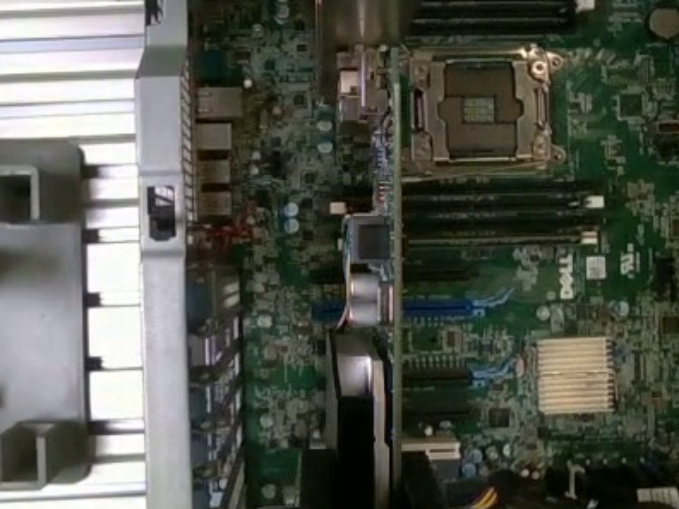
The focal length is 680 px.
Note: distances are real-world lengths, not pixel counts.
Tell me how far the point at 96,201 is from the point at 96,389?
11.6cm

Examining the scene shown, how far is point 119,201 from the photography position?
411 mm

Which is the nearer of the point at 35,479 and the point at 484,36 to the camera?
the point at 35,479

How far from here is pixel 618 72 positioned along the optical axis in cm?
40.6

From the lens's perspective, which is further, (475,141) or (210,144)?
(475,141)

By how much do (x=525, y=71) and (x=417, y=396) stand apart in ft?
0.66

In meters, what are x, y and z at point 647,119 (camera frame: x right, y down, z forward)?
(0.183, -0.080, 0.408)

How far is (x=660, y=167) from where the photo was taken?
409mm

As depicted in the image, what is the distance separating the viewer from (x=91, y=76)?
1.350ft

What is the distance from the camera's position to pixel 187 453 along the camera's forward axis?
0.24 meters

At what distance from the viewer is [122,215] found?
411 millimetres

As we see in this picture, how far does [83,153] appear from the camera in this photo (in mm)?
411

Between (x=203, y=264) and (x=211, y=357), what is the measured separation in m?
0.04

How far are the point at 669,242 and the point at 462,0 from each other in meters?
0.19

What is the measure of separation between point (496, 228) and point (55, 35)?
0.29 metres

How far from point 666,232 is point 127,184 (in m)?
0.33

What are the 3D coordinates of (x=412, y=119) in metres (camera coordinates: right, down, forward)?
(0.041, -0.077, 0.390)

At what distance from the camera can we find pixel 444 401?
398mm

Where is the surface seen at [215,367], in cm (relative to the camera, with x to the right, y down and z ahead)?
(-5.3, 4.8, 28.6)

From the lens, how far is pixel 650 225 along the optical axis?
0.41 meters
